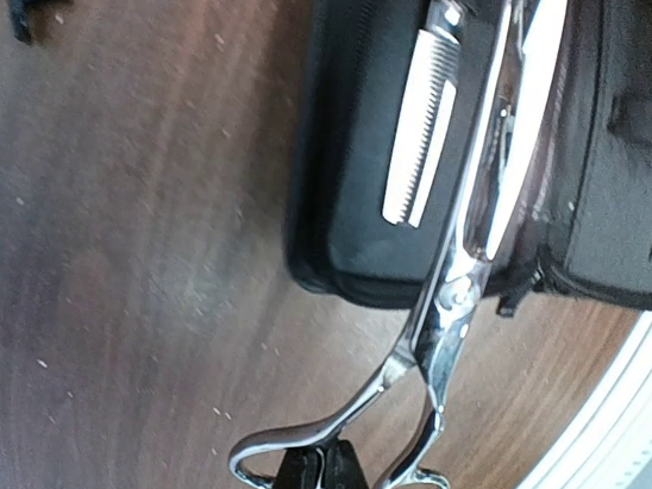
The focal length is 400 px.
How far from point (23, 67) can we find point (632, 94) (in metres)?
0.27

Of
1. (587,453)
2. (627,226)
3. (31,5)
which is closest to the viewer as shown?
(31,5)

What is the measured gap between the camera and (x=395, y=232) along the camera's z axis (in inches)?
5.90

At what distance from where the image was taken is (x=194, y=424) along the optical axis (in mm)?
174

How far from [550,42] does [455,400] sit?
0.537 feet

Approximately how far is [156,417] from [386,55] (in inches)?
7.40

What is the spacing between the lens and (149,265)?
15.0cm

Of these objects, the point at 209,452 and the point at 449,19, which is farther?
the point at 209,452

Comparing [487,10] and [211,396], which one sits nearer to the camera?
[487,10]

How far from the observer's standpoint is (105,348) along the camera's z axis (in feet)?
0.52

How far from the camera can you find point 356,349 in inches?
6.57

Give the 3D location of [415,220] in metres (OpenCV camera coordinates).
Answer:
(0.034, -0.009, 0.148)

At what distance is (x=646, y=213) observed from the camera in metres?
0.16

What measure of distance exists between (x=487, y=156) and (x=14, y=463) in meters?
0.30

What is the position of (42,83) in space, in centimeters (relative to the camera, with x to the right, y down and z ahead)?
(-11.5, -6.6, 12.6)

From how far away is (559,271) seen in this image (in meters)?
0.16

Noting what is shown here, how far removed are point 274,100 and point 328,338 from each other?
9.7 cm

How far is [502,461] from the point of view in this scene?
19.7cm

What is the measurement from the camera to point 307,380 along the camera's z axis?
17.0cm

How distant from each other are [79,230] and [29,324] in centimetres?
6.1

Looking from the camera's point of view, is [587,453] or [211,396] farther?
[587,453]

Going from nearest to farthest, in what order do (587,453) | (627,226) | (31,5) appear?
(31,5), (627,226), (587,453)

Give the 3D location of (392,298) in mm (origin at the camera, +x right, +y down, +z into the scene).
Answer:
(26, 21, 157)
